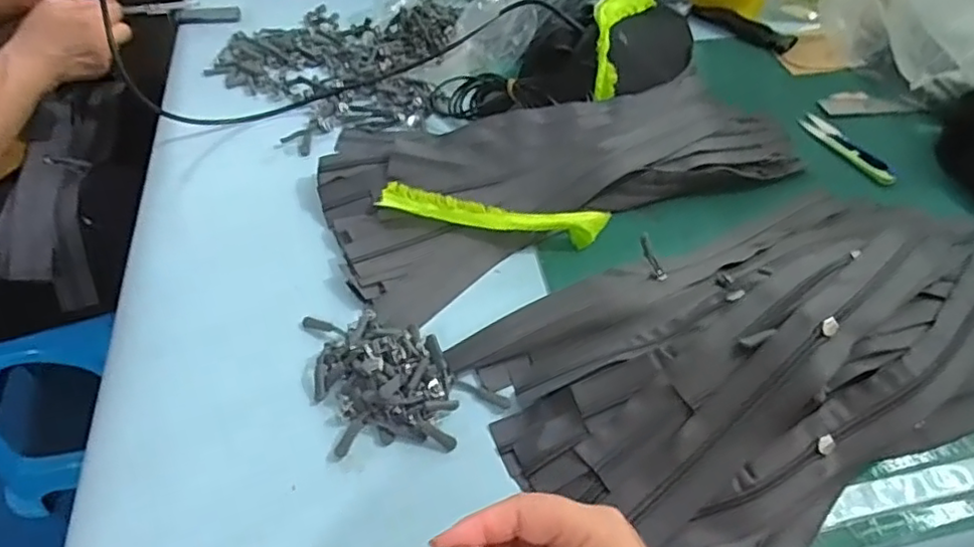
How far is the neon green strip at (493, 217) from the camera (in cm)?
53.3
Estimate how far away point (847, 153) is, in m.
0.641
